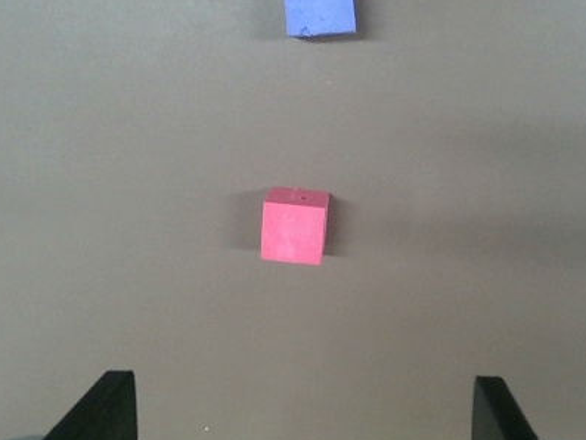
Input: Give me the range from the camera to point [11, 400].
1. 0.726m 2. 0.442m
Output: 1
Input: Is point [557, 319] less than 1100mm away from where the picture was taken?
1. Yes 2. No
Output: 1
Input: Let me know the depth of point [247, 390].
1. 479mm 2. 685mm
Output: 2
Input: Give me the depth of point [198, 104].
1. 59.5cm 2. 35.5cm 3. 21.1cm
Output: 1
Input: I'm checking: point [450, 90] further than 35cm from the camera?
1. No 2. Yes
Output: 2
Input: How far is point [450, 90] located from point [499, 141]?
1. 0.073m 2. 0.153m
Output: 1
